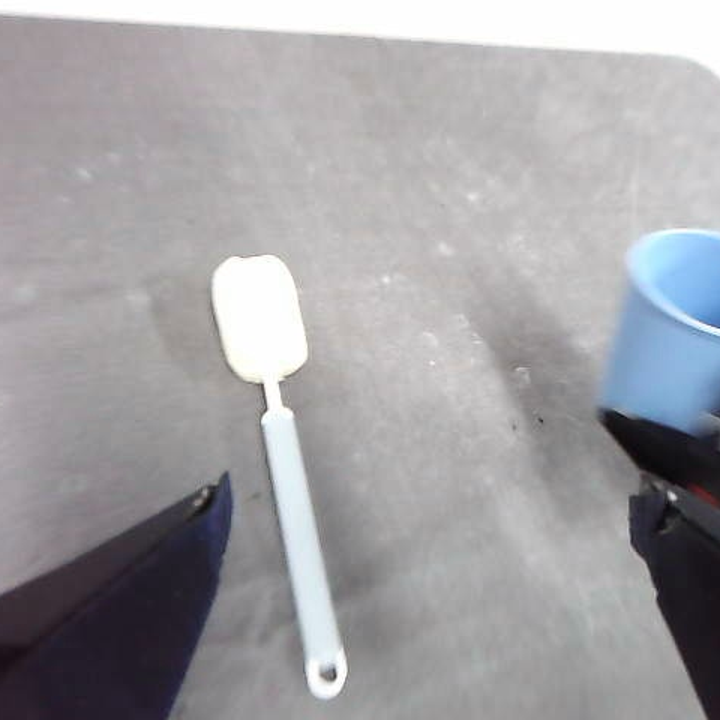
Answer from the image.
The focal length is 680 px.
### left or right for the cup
right

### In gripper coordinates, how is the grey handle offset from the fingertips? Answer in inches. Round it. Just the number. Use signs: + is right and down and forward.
-2, 8, 6

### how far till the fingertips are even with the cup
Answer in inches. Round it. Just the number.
11

